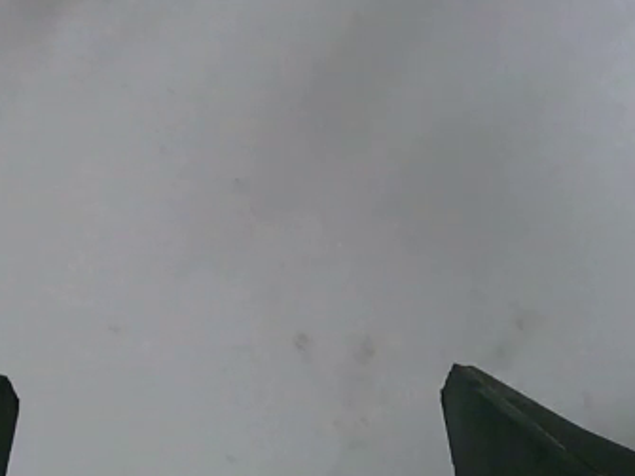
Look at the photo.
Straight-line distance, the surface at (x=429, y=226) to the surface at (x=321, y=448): 10.7 cm.
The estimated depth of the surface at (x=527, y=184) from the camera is 27.1 cm.
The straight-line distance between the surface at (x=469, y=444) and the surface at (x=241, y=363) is 21.3 cm.
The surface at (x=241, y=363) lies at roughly 33.6 cm from the camera.
